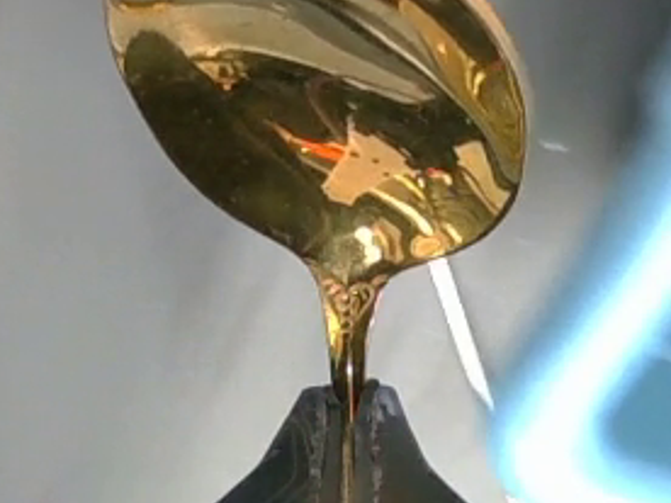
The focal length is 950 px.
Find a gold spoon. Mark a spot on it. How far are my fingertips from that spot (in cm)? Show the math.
Where the fingertips would meet: at (349, 408), depth ≈ 14.9 cm
Gold spoon: at (319, 66), depth ≈ 11.5 cm
Ahead = object depth - fingertip depth = 11.5 - 14.9 = -3.4 cm
Right of the fingertips ≈ -0.4 cm
Down from the fingertips ≈ -4.6 cm
Total distance = sqrt(ahead^2 + right^2 + down^2) = sqrt((-3.4)^2 + (-0.4)^2 + (-4.6)^2) = 5.7 cm
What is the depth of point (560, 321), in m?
0.159
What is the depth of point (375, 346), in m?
0.278
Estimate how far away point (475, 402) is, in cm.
29.2
